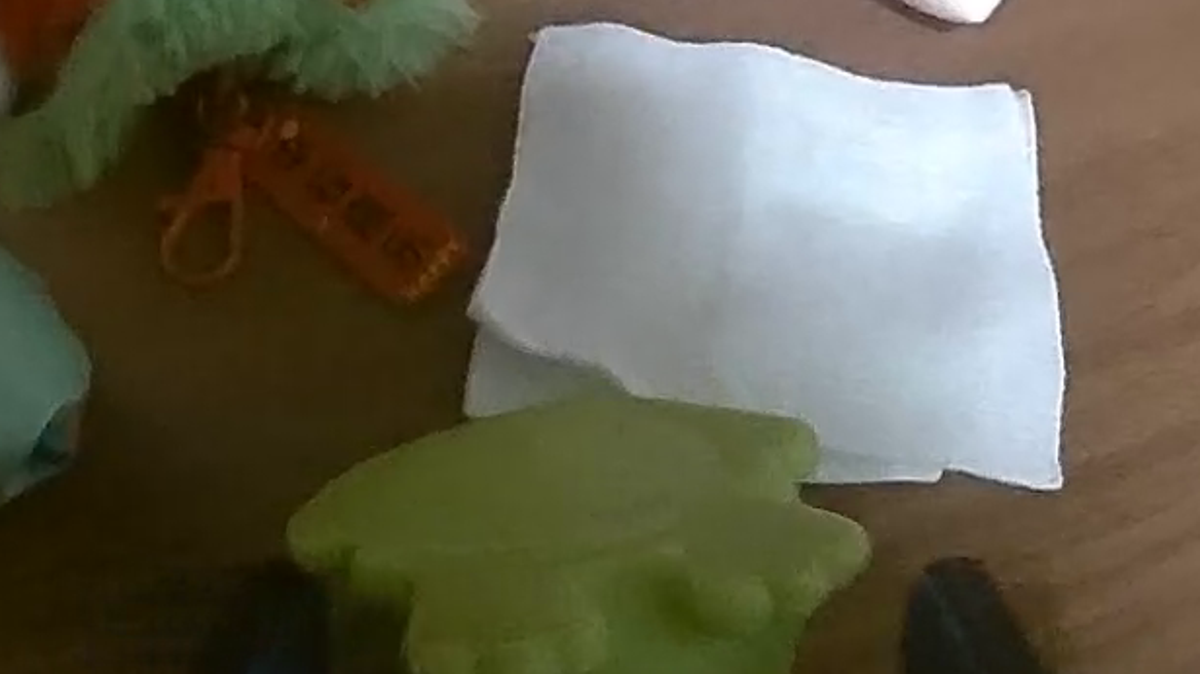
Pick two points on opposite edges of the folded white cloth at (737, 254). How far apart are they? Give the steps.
True span ≈ 8.1 cm
Edges: (498, 214), (1059, 308)
Span in the image = √((1059 − 498)² + (308 − 214)²) = 569 px
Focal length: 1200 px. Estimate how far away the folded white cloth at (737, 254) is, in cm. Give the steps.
Distance = focal length × true span ÷ span in the image = 1200 × 8.1 ÷ 569 = 17.1 cm
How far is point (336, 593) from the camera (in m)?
0.118
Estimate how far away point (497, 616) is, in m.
0.100
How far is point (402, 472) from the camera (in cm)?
12.8
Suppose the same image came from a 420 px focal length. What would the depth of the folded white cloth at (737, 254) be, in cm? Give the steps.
Distance = focal length × true span ÷ span in the image = 420 × 8.1 ÷ 569 = 6.0 cm
